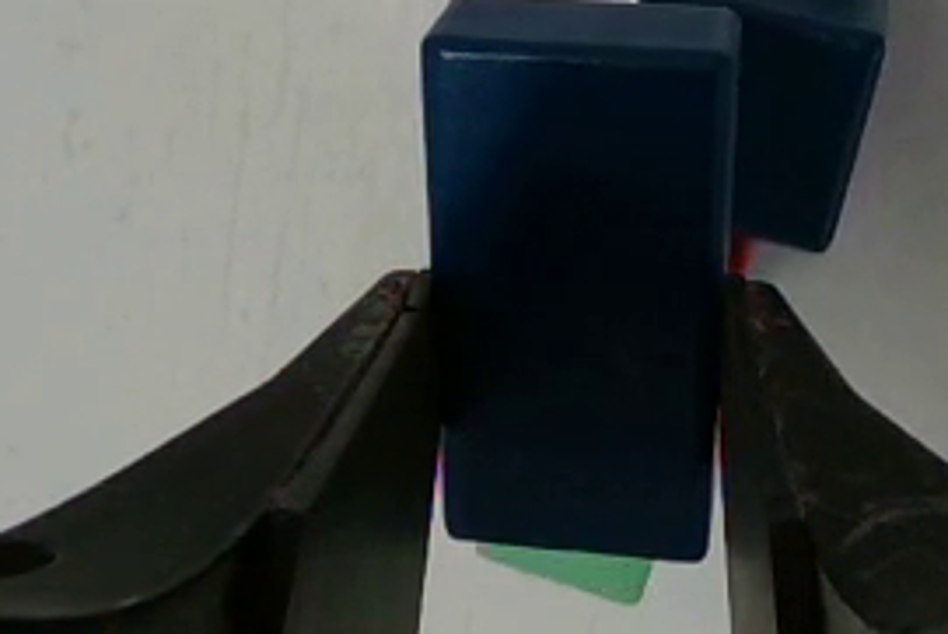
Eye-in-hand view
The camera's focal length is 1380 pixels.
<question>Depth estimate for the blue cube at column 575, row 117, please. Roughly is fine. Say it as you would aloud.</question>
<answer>thirteen centimetres</answer>
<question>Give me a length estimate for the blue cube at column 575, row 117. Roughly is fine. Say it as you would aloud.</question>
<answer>six centimetres</answer>
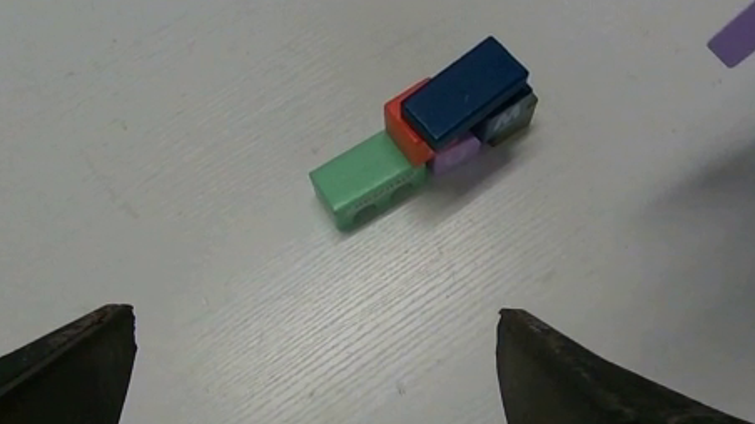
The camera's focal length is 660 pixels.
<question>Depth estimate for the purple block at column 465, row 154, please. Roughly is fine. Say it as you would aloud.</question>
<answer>thirty-eight centimetres</answer>
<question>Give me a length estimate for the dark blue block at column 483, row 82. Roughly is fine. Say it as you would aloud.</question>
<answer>six centimetres</answer>
